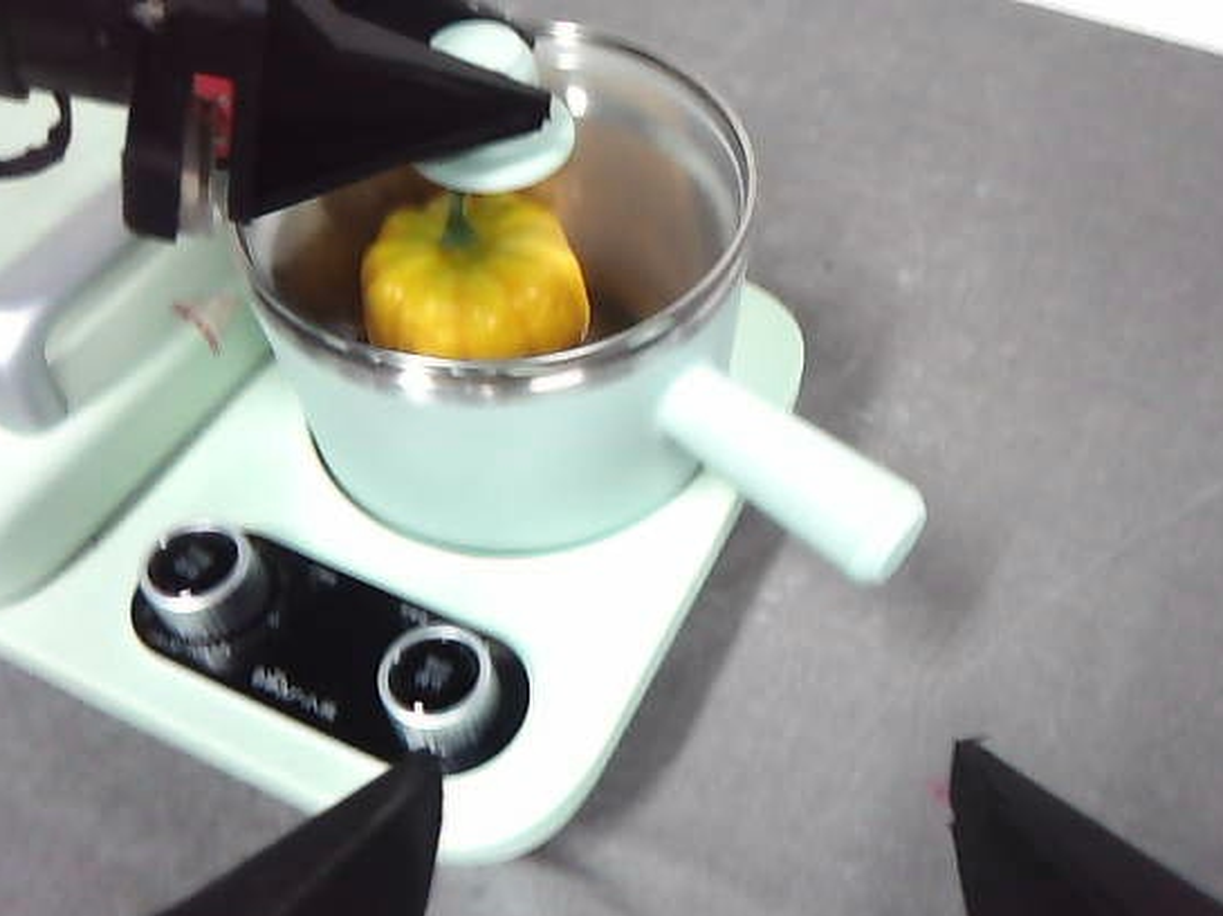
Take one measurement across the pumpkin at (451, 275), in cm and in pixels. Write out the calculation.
True span: about 7.6 cm
Edge pixels: (360, 275), (582, 275)
Span in the image = 582 - 360 = 222 px
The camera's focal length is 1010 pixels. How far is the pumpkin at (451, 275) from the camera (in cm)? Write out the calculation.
Depth = focal length * true span / span in the image = 1010 * 7.6 / 222 = 34.6 cm
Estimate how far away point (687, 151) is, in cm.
33.0
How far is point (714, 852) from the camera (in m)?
0.34
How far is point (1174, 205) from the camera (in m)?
0.55
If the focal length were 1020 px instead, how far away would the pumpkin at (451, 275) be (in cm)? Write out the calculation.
Depth = focal length * true span / span in the image = 1020 * 7.6 / 222 = 34.9 cm
